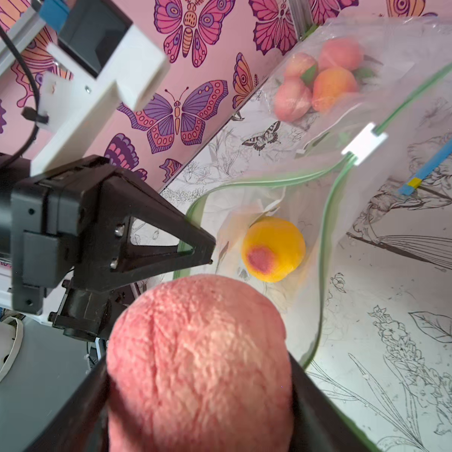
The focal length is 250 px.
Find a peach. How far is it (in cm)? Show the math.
Location: (336, 82)
Opposite edges: (320, 72), (338, 98)
Size in pixels = √((338 - 320)² + (98 - 72)²) = 32 px
Physical size ≈ 5.4 cm
Depth = focal length · physical size / size in pixels = 250 · 5.4 / 32 = 42.2 cm
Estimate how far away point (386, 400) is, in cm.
25.6
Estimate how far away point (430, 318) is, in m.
0.267
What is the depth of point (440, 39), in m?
0.416
